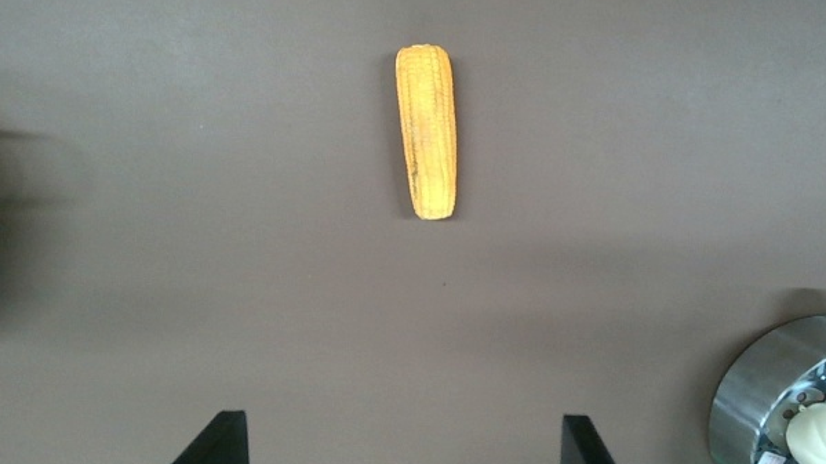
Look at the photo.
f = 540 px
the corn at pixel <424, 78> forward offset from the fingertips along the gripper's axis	31.4cm
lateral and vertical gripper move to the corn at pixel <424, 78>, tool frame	left 0.4cm, up 15.7cm
